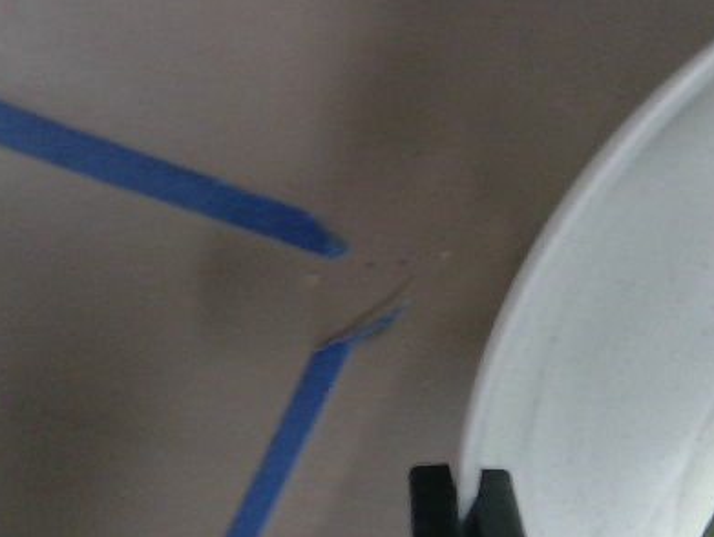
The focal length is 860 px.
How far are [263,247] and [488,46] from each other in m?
0.08

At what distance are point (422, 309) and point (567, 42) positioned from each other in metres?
0.09

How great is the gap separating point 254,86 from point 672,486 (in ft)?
0.47

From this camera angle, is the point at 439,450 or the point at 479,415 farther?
the point at 439,450

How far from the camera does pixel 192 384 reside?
0.25m

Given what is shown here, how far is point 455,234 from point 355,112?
0.159ft

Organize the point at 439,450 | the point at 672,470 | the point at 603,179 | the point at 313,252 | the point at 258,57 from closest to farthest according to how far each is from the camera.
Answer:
the point at 603,179 < the point at 672,470 < the point at 258,57 < the point at 313,252 < the point at 439,450

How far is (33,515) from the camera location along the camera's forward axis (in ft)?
0.83

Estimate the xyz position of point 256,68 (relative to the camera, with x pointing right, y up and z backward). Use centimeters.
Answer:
(-2.6, 5.2, -22.2)

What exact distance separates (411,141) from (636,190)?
3.33 inches

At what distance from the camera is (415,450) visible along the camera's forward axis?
0.28 metres

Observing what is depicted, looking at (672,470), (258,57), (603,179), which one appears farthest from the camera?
(258,57)

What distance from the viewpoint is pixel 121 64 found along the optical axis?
0.21 metres

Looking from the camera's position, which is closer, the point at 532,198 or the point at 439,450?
the point at 532,198

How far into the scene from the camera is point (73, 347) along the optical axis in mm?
236

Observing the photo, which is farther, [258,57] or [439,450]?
[439,450]

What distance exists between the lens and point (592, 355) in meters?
0.18

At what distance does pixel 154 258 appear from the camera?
23.3 centimetres

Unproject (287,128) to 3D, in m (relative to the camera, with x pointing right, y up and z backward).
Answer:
(-0.019, 0.038, -0.229)

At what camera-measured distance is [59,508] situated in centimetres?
25.3

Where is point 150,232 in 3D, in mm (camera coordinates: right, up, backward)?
(-55, 10, -231)

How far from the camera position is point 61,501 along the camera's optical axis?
25.2cm

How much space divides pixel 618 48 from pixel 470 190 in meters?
0.06
